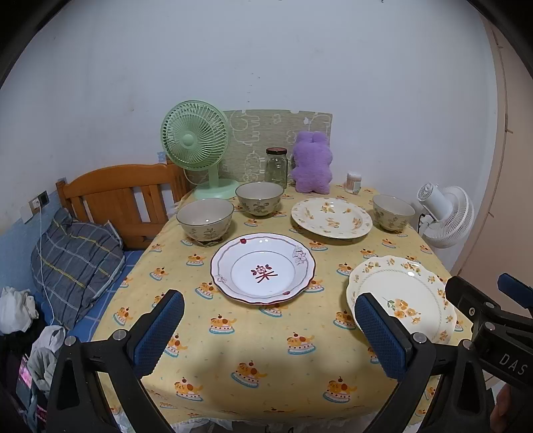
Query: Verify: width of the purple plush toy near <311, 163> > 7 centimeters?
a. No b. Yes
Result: b. Yes
